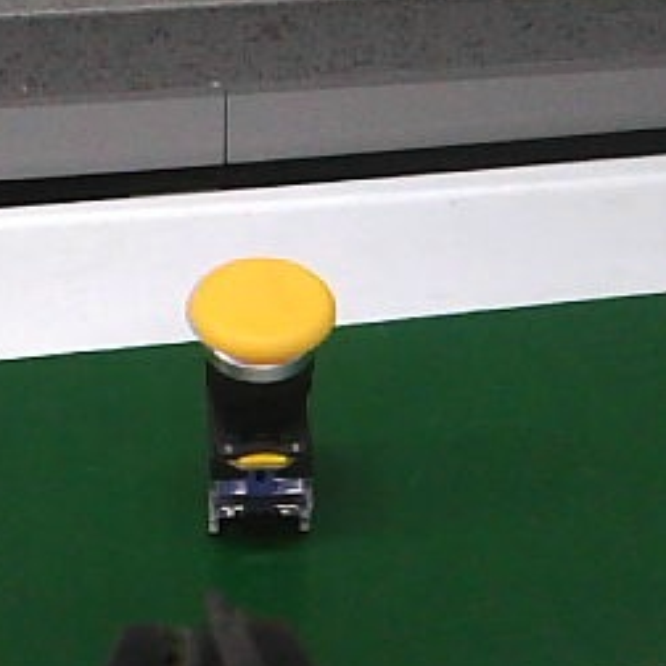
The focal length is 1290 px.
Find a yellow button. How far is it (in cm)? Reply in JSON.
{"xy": [255, 310], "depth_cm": 32.9}
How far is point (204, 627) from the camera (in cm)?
13.2
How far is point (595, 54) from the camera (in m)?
0.59
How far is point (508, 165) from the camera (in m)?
0.63
